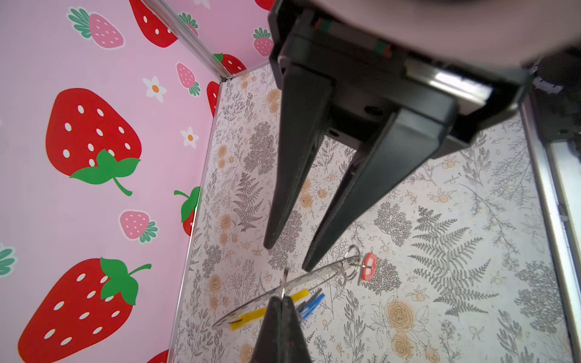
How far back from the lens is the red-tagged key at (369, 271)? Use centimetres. 36.0cm
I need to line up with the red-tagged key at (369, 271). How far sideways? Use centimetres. Right 16.0cm
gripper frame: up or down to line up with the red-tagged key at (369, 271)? Down
